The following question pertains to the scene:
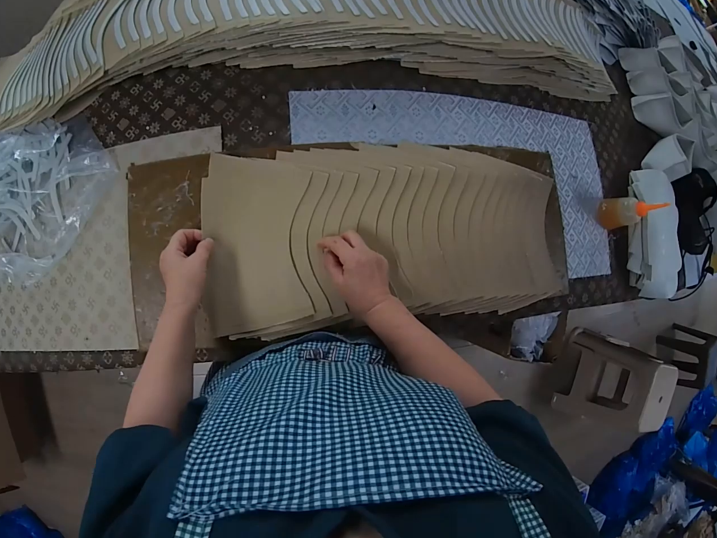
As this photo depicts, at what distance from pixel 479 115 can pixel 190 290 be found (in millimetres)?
593

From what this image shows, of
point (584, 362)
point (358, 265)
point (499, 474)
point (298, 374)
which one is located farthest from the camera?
point (584, 362)

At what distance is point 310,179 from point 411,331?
27.5cm

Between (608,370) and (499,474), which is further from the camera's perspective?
(608,370)

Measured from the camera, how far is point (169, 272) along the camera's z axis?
423 millimetres

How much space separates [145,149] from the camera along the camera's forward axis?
1.640ft

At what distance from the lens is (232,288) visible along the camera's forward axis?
1.659ft

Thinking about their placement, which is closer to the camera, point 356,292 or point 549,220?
point 356,292

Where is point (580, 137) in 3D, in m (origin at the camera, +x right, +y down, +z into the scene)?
(0.529, -0.308, 0.651)

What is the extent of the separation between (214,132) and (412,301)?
43.5 cm

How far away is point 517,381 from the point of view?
57.42 inches

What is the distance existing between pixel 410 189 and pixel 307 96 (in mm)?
239

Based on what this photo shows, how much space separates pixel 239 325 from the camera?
1.662 feet

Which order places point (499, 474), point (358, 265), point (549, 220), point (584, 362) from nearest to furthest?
point (499, 474)
point (358, 265)
point (549, 220)
point (584, 362)

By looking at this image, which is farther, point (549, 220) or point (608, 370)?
point (608, 370)

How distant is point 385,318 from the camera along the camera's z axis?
45.6 cm

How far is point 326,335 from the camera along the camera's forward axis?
0.48 metres

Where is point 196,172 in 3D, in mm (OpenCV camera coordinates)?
(-261, -161, 509)

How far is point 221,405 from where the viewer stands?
0.908 ft

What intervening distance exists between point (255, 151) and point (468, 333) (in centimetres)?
107.2

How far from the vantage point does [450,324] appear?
1.37 meters

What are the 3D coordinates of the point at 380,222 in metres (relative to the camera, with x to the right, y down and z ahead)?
(0.035, -0.073, 0.547)

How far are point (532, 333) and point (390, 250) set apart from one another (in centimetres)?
83.7
